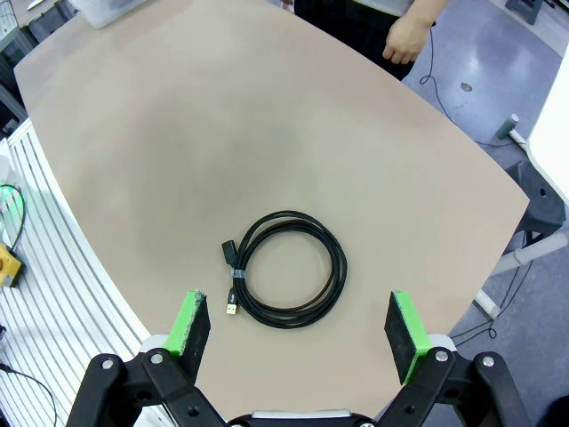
**Question:** Give me the range from the camera to the point at (44,275). Use mm. Roughly is fine.
**Answer:** 584 mm.

**Question:** What's the distance to the point at (154,324) from the camera position? Use mm. Roughly is fine.
**Answer:** 413 mm.

**Question:** Could you work out the distance between the point at (44,275) and the point at (540,86)? Use mm. Roughly is fine.
**Answer:** 2836 mm.

**Question:** Given the point at (535,391) and the point at (402,156), return the one farther from the camera.
**Answer:** The point at (535,391).

**Question:** how far apart the point at (467,224) and the point at (512,60)
Use mm. Roughly is fine.
**Answer:** 2210 mm.

**Question:** How far from the camera would you say the point at (467,224) is? Use mm. Roughly is fine.
**Answer:** 453 mm.

**Question:** Taking depth into account, what's the distance between the point at (535,391) and the point at (154,324)? Use mm. Roughly is fine.
**Answer:** 1658 mm.

